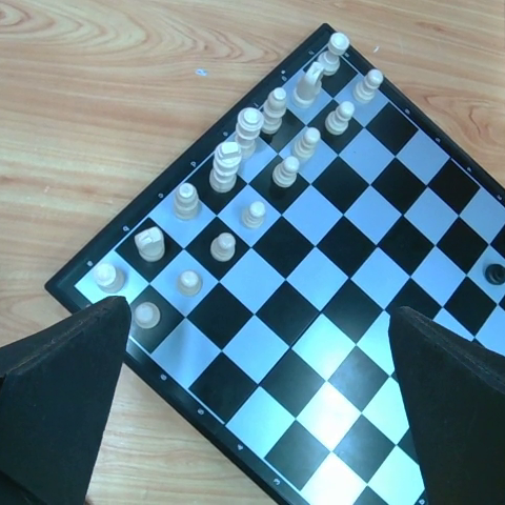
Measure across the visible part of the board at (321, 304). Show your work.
Real span ≈ 27.8 cm
Opposite edges: (199, 431), (466, 155)
Span in pixels = √((466 − 199)² + (431 − 155)²) = 384 px
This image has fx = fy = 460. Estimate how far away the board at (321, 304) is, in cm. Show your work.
Distance from the camera = focal length × real span ÷ span in pixels = 460 × 27.8 ÷ 384 = 33.3 cm
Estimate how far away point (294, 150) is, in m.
0.316
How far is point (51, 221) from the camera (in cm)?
30.2
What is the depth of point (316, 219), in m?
0.316
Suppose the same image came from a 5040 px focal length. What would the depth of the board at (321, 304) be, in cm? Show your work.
Distance from the camera = focal length × real span ÷ span in pixels = 5040 × 27.8 ÷ 384 = 364.9 cm
